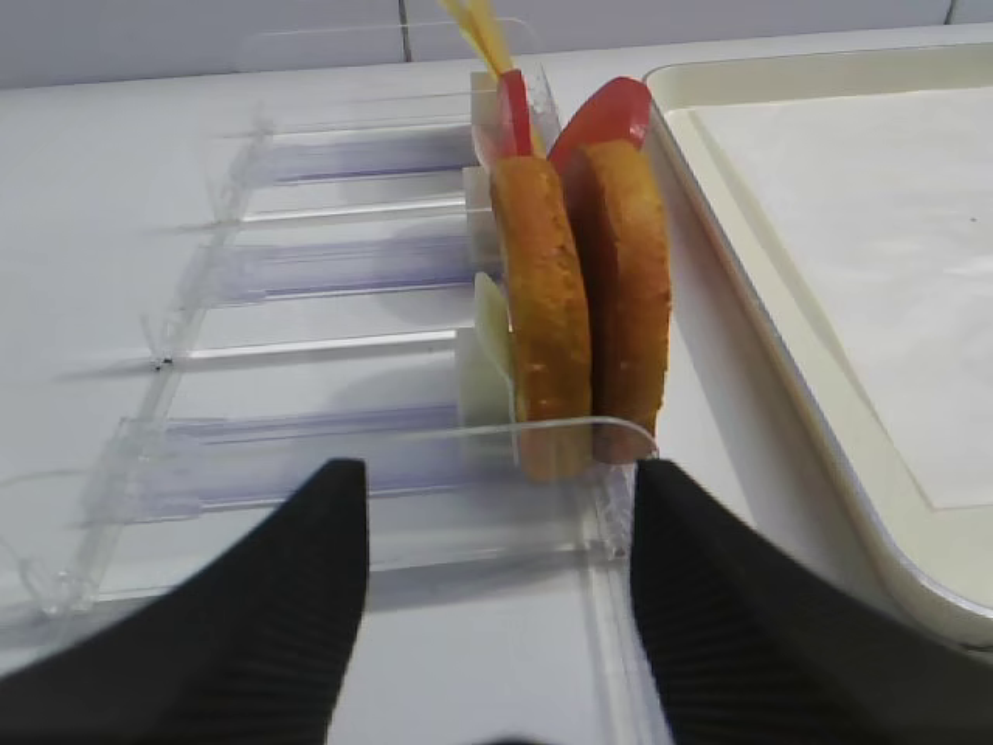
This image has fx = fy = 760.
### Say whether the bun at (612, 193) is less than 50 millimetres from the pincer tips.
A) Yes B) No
B

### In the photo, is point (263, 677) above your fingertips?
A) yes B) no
B

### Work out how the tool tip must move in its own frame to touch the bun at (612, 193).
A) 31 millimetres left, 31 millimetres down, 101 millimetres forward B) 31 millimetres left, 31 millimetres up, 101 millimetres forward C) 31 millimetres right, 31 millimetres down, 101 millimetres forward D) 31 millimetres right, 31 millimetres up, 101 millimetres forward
D

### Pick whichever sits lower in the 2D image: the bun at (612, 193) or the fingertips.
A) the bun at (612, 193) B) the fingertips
B

